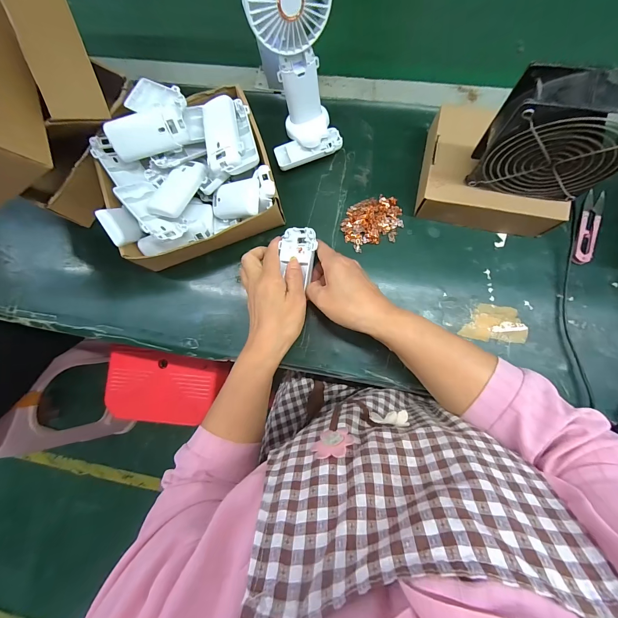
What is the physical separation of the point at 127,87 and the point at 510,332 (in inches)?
23.48

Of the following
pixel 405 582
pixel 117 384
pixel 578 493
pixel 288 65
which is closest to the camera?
pixel 405 582

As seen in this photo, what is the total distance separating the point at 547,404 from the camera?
0.875ft

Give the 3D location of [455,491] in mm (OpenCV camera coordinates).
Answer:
(104, 129, 204)

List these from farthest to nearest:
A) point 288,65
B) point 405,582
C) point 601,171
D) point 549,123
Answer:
1. point 288,65
2. point 601,171
3. point 549,123
4. point 405,582

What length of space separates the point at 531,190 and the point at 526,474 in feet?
0.964

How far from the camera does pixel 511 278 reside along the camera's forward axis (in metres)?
0.377

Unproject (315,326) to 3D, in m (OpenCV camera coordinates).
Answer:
(0.009, 0.024, 0.394)

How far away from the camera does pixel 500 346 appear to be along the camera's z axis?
367 mm

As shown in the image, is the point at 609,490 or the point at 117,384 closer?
the point at 609,490

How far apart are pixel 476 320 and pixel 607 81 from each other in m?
0.243

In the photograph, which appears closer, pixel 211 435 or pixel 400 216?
pixel 211 435

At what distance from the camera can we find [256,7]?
0.282 meters

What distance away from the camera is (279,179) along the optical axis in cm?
41.6

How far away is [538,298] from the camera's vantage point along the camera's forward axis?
0.371 metres

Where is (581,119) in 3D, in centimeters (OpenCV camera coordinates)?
(22.3, -15.6, 23.6)

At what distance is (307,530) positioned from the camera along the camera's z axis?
20.1 centimetres

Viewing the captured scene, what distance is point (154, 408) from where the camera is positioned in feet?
2.286

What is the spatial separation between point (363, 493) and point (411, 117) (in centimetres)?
47.2

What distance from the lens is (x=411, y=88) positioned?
0.419m

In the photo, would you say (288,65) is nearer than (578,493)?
No

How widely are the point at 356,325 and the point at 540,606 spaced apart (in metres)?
0.215

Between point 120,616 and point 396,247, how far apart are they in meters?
0.419
